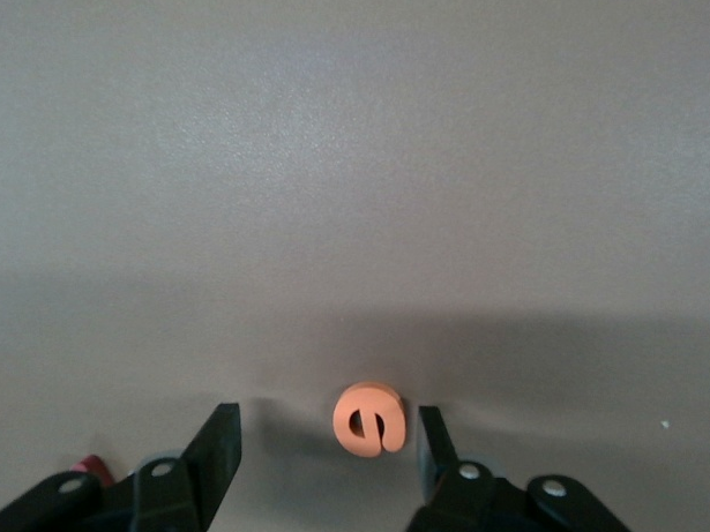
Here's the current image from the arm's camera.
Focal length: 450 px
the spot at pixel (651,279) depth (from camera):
6.1 in
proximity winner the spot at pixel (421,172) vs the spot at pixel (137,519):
the spot at pixel (137,519)
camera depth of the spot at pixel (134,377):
6.9 in
